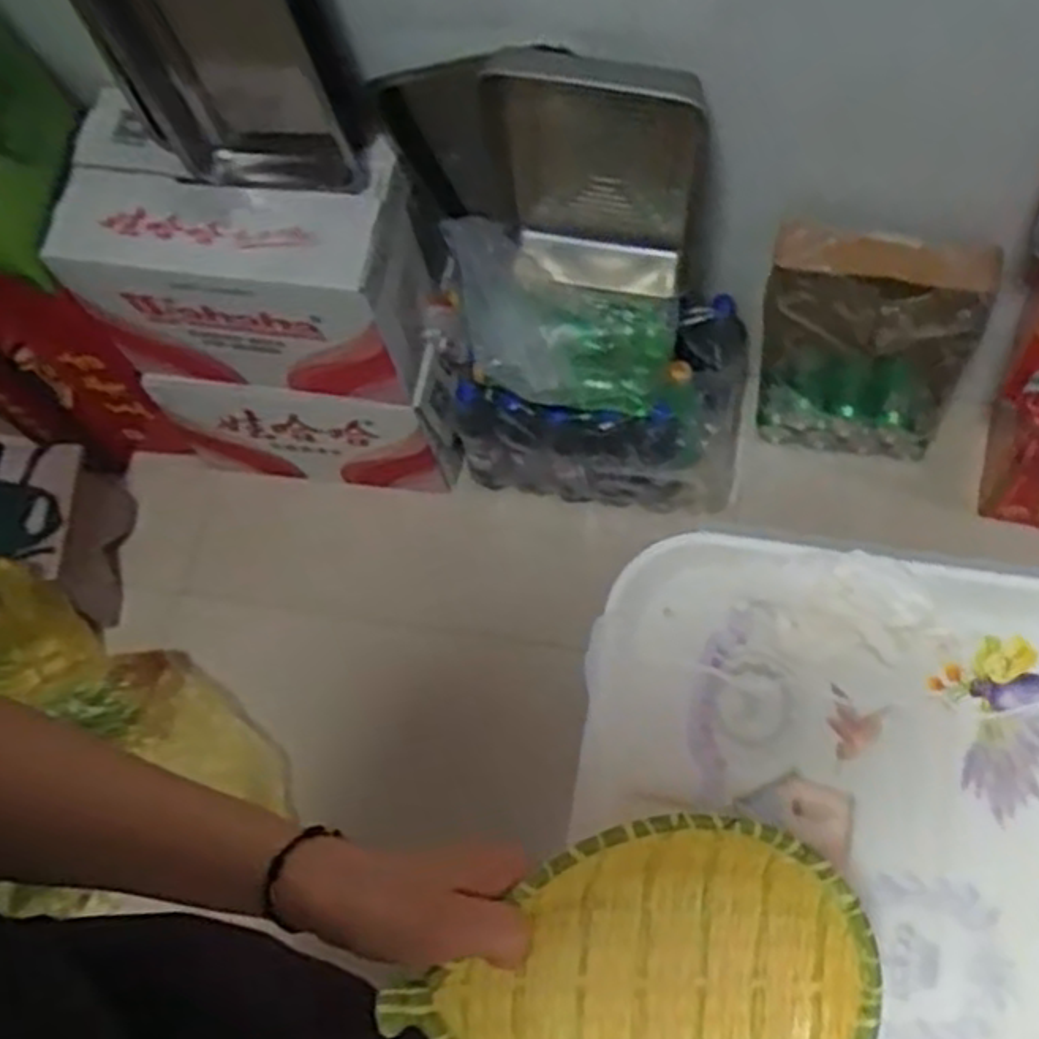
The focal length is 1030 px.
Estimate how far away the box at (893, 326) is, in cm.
138.6
